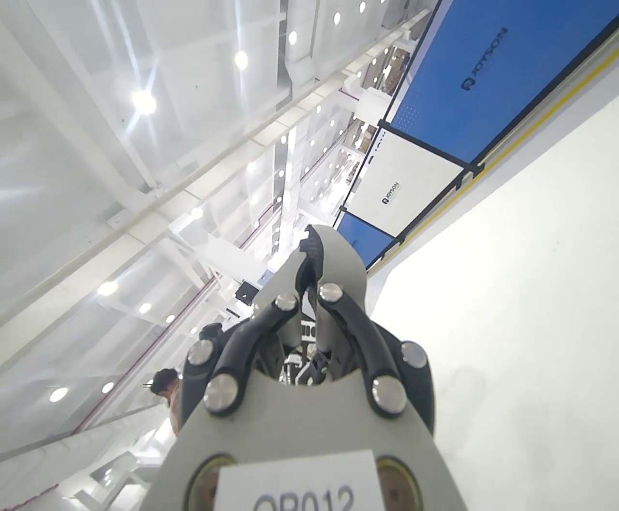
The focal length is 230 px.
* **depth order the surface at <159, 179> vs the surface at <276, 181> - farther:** The surface at <276, 181>
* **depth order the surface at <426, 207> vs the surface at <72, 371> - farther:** The surface at <72, 371>
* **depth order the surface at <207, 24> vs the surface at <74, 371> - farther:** The surface at <74, 371>
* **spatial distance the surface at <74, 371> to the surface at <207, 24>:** 6.77 m
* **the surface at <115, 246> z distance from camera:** 3.72 m
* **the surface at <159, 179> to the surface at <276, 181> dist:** 3.23 m
